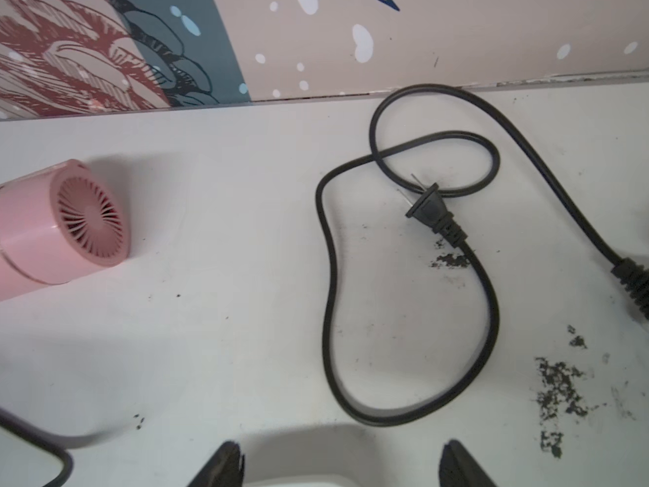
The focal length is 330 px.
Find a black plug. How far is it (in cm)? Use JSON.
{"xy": [429, 209], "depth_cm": 21.8}
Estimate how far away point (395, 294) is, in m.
0.215
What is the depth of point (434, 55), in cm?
28.1
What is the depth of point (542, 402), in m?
0.182
